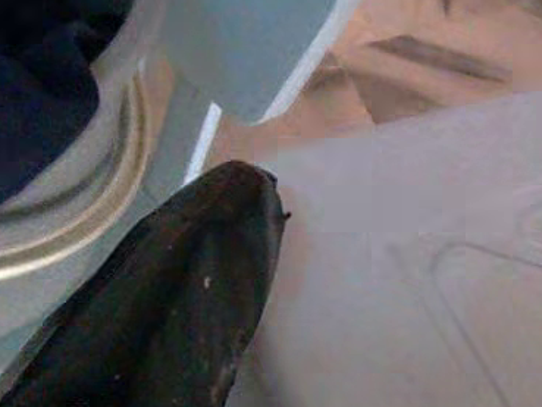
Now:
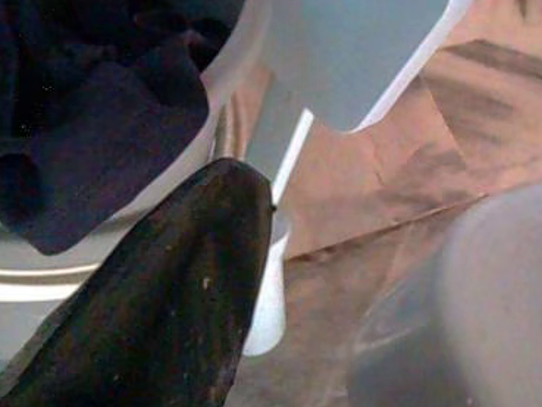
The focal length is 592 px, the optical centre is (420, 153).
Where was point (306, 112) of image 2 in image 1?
[213, 106]
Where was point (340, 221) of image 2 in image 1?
hidden
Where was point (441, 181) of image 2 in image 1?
hidden
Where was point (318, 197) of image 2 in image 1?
hidden
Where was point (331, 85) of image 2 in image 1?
[234, 79]
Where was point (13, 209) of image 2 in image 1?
out of view
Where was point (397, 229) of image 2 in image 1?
hidden
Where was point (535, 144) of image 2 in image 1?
hidden
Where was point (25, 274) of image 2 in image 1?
out of view
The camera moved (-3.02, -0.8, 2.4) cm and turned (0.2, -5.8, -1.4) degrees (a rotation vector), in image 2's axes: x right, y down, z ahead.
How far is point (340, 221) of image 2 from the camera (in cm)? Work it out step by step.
In image 1: hidden, so can't triangulate
Depth ≈ 99.0 cm
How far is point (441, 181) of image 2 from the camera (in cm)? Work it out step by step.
In image 1: hidden, so can't triangulate
Depth ≈ 110.3 cm
